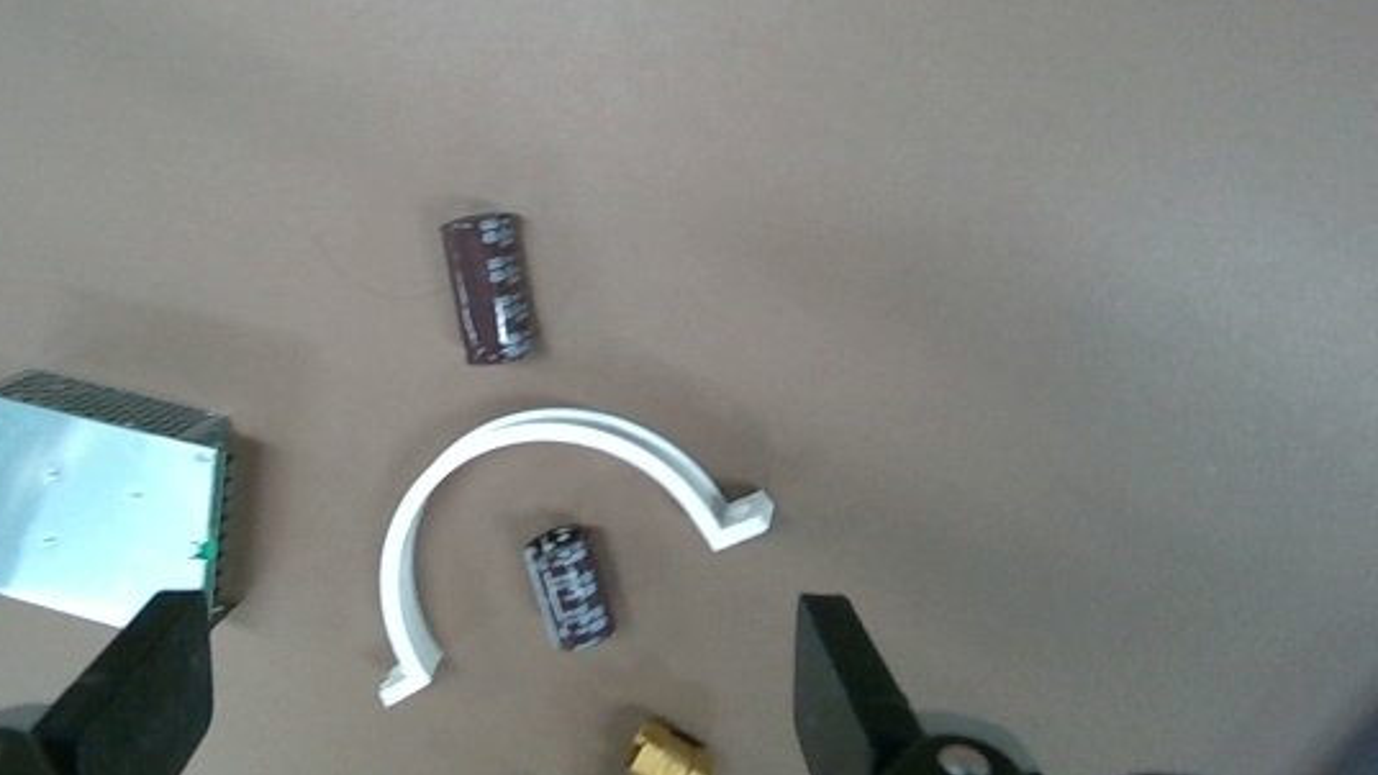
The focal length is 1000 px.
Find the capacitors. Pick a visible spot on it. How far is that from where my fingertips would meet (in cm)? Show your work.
Where the fingertips would meet: at (502, 648), depth ~ 16.4 cm
Capacitors: at (488, 286), depth ~ 41.2 cm
Forward = object depth - fingertip depth = 41.2 - 16.4 = 24.8 cm
Right of the fingertips ~ -2.1 cm
Down from the fingertips ~ -5.7 cm
Distance = sqrt(forward**2 + right**2 + down**2) = sqrt(24.8**2 + (-2.1)**2 + (-5.7)**2) = 25.5 cm
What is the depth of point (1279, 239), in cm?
38.3
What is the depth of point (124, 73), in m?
0.453
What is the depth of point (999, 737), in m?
0.434
